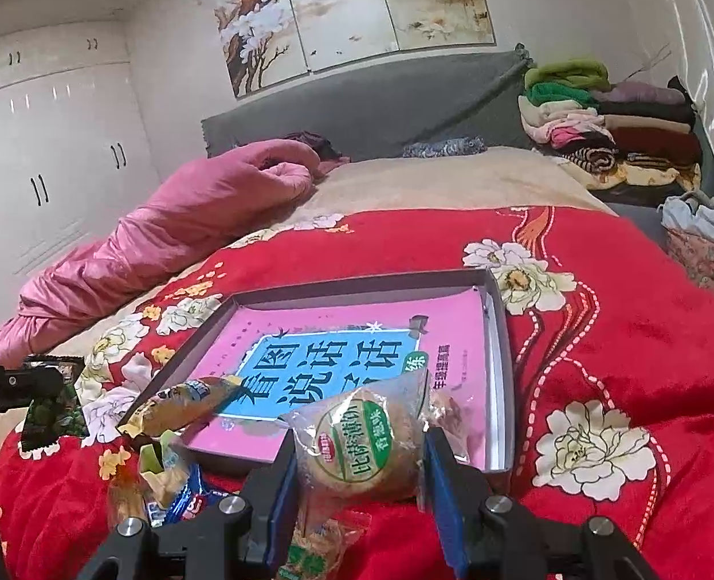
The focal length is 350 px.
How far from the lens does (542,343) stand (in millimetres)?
239

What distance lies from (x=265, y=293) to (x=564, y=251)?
0.383m

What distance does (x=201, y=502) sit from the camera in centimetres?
15.0

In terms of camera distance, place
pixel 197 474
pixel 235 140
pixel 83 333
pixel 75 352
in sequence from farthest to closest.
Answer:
pixel 235 140 > pixel 83 333 > pixel 75 352 > pixel 197 474

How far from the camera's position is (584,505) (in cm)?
12.5

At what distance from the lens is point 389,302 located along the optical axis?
0.363 m

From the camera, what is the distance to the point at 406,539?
5.58 inches

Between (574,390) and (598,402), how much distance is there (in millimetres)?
21

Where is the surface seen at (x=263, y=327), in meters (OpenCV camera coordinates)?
(-0.105, 0.040, 0.383)

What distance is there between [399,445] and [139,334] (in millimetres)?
465

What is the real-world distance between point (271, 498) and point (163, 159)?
10.479 feet

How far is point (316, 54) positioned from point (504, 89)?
122.8cm

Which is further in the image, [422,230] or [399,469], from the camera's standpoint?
[422,230]

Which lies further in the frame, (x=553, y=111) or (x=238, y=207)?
(x=553, y=111)

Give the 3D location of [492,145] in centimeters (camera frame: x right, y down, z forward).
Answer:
(74.0, -83.8, 176.0)

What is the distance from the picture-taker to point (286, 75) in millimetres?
2108

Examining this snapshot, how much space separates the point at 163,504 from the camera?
16.2 centimetres

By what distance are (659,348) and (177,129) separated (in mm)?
3116

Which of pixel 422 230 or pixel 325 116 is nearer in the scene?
pixel 422 230

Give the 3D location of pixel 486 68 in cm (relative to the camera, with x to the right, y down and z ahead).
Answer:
(71.2, -131.2, 164.1)

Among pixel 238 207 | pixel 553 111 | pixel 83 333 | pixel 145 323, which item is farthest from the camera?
pixel 553 111

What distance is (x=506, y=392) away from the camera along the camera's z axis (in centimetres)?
19.3

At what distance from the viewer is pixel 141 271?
2.335 feet
